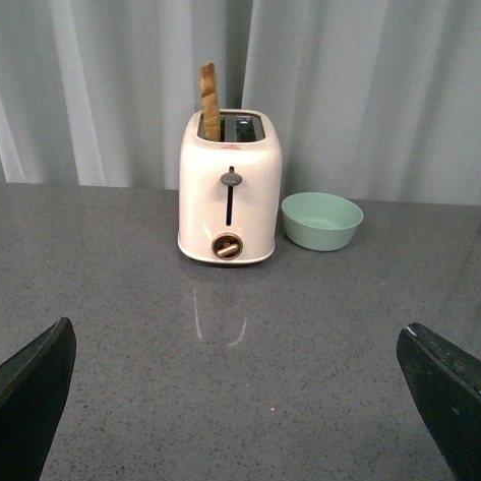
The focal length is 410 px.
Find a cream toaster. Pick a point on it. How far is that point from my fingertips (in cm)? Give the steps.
Where the fingertips would meet: pixel (232, 335), depth ≈ 10.2 cm
Cream toaster: pixel (230, 177), depth ≈ 45.9 cm
Forward = object depth − fingertip depth = 45.9 − 10.2 = 35.7 cm
Right of the fingertips ≈ 2.9 cm
Down from the fingertips ≈ -10.3 cm
Total distance = √(forward² + right² + down²) = √(35.7² + 2.9² + (-10.3)²) = 37.3 cm
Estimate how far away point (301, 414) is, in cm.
36.2
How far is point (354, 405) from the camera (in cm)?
37.0
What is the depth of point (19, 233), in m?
0.640
